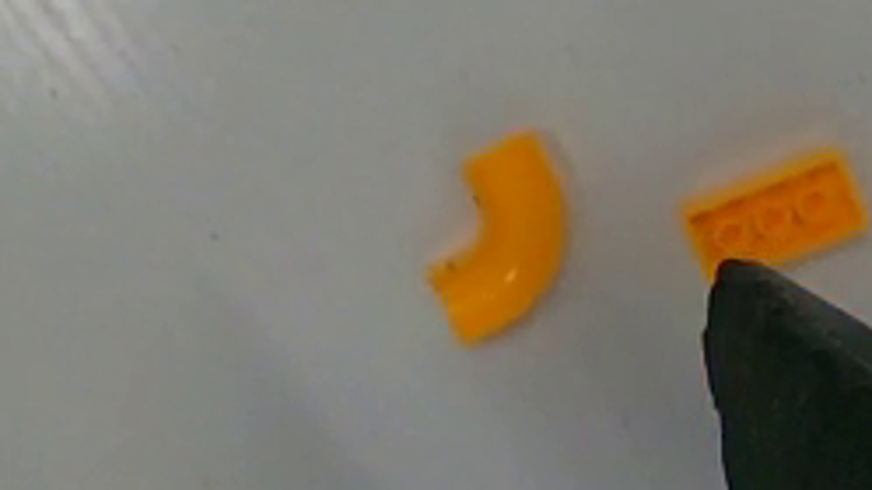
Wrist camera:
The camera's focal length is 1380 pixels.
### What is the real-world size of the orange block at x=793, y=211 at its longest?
3.2 cm

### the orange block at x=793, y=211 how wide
1.7 cm

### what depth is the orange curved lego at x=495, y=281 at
26.6 cm

